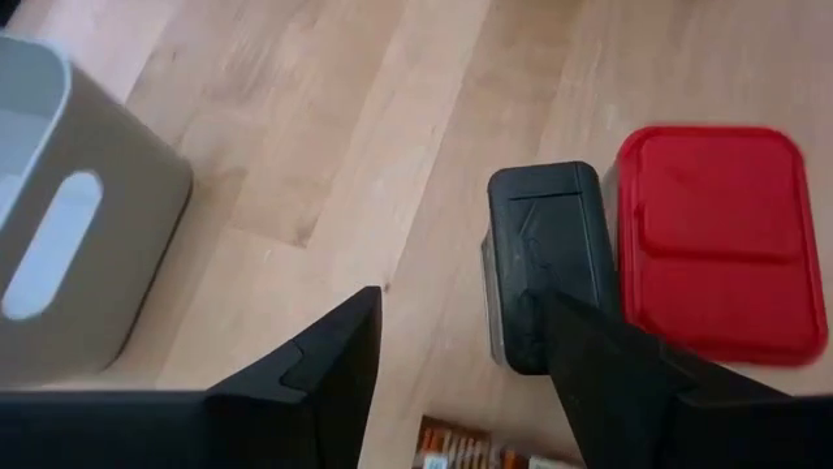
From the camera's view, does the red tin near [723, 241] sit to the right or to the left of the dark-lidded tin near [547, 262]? right
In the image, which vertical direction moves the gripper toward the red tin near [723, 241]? up
